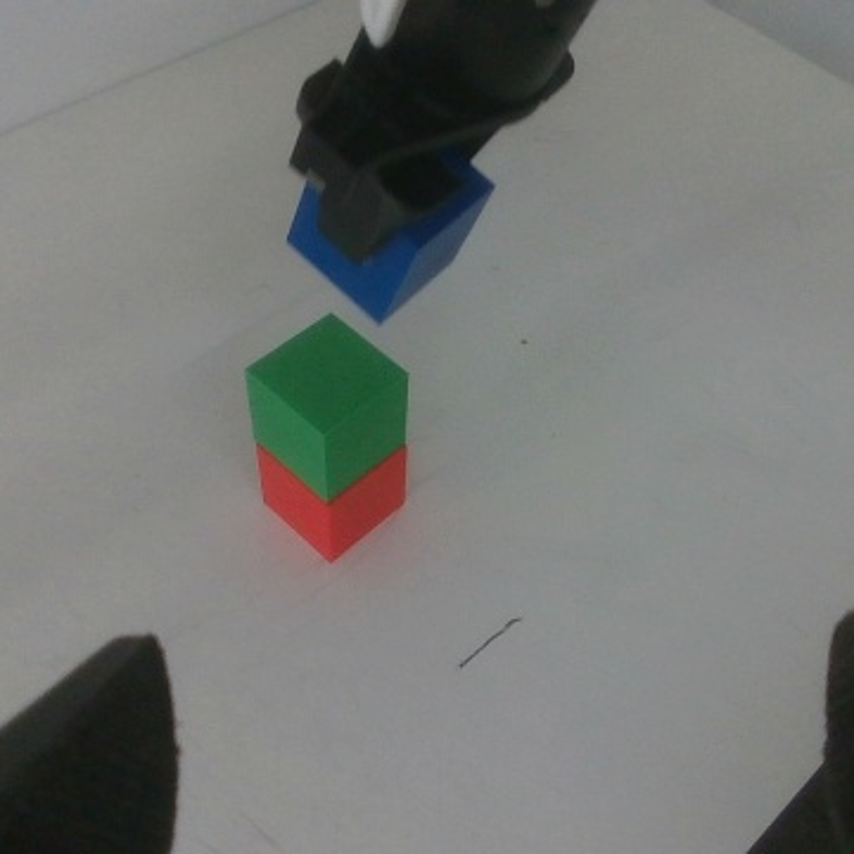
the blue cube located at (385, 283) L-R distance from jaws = Left 4 centimetres
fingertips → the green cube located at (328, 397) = 34 centimetres
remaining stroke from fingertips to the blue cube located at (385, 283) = 27 centimetres
